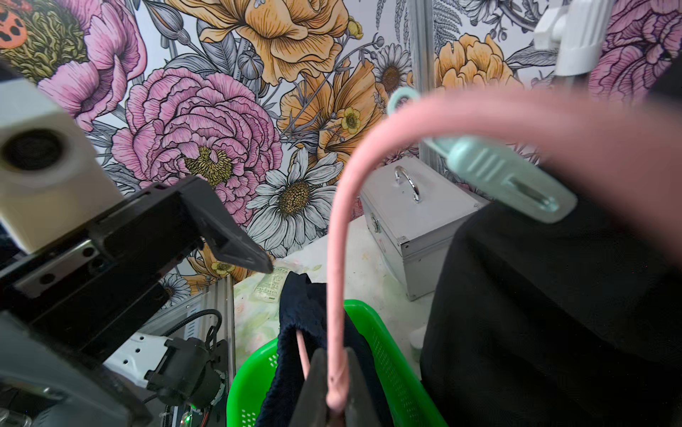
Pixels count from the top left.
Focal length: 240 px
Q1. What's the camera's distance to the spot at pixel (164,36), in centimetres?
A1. 44.1 cm

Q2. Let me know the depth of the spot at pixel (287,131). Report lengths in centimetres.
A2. 59.8 cm

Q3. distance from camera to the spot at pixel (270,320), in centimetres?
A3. 56.7 cm

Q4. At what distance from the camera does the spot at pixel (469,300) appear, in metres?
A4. 0.127 m

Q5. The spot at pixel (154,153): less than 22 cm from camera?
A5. nope

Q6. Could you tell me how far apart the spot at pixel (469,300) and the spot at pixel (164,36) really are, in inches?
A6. 24.2 in

